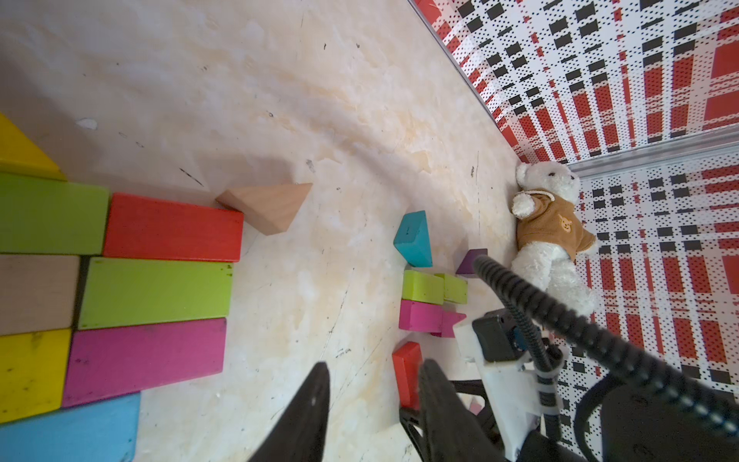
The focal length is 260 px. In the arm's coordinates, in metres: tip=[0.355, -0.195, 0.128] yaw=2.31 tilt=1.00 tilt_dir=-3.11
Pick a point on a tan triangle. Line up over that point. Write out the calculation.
Tan triangle: pixel (268, 208)
Where the gripper would land: (252, 338)
Gap right in the picture ≈ -0.011 m (as if seen from straight overhead; perspective puts the point's pixel right of the landing spot)
Gap up in the picture ≈ 0.075 m
Picture right, in the arm's axes = (cos(yaw), sin(yaw)) = (cos(2.31), sin(2.31)) = (-0.674, 0.739)
Picture up, in the arm's axes = (-sin(yaw), cos(yaw)) = (-0.739, -0.674)
Move = gap right × picture right + gap up × picture up = -0.011 × (-0.674, 0.739) + 0.075 × (-0.739, -0.674) = (-0.048, -0.059) m
Goal = tip + move = (0.355, -0.195) + (-0.048, -0.059) = (0.307, -0.254) m
Distance to move = √((-0.048)² + (-0.059)²) = 0.076 m
Lined up to begin with (within 0.02 m)? 0.076 ≥ 0.02, so no
